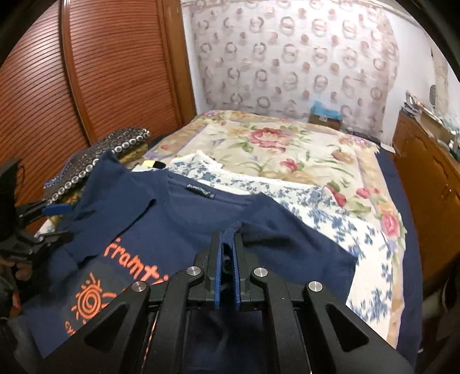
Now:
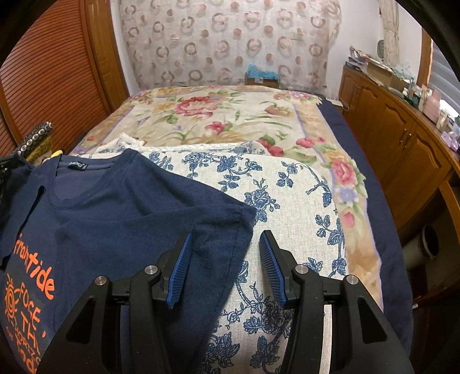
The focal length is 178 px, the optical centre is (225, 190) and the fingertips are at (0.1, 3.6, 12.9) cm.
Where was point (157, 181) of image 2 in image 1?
[298, 230]
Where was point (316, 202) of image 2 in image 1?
[383, 257]
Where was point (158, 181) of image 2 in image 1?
[299, 231]
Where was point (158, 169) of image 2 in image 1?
[299, 220]
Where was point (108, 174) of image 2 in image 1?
[249, 213]
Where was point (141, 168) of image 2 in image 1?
[282, 215]
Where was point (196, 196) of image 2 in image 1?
[325, 246]
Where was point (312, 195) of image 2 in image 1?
[382, 251]
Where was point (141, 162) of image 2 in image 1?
[281, 210]
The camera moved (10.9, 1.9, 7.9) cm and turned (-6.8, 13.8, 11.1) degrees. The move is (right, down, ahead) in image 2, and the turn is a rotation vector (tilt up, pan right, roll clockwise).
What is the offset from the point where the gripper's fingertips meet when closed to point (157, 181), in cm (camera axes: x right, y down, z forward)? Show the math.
Match in image 1: (298, 230)
Lens distortion: too large to triangulate
Depth by eye ≈ 15.5 cm
Right of the camera ≈ -6.2 cm
Down from the camera ≈ -0.9 cm
Offset = (right, down, depth) - fingertips = (-6.2, -0.9, 15.5) - (0.1, 3.6, 12.9) = (-6.3, -4.5, 2.6) cm
Is that point where the fingertips would close? no
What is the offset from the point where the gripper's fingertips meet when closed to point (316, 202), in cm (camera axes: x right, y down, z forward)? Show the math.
Match in image 1: (383, 257)
Lens distortion: too large to triangulate
Depth by eye ≈ 14.3 cm
Right of the camera ≈ 8.1 cm
Down from the camera ≈ 1.1 cm
Offset = (right, down, depth) - fingertips = (8.1, 1.1, 14.3) - (0.1, 3.6, 12.9) = (8.0, -2.5, 1.4) cm
Is that point where the fingertips would close? no
